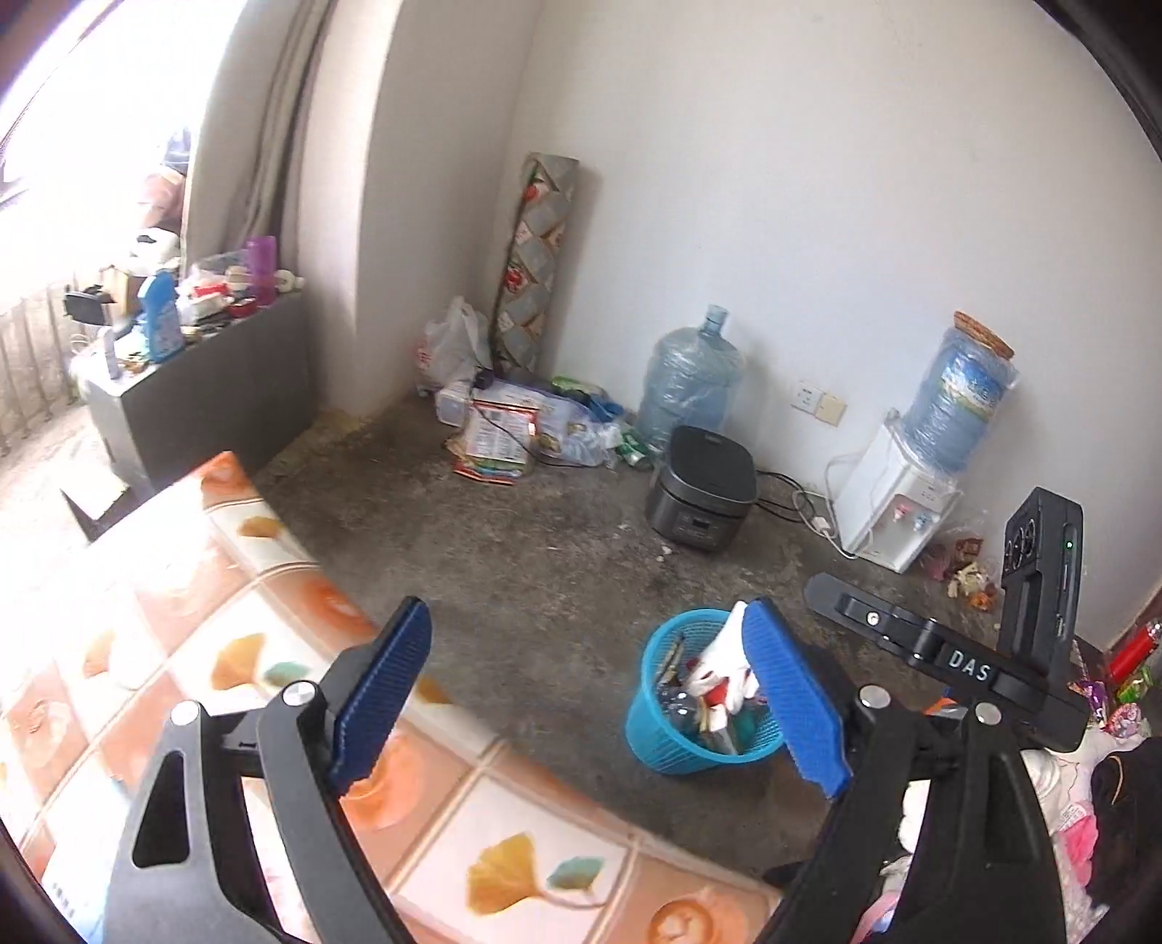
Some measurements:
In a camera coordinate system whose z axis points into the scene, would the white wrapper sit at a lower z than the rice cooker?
yes

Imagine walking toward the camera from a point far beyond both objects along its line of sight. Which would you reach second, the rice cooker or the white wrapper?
the white wrapper

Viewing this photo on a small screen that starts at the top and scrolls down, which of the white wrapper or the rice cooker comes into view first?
the rice cooker

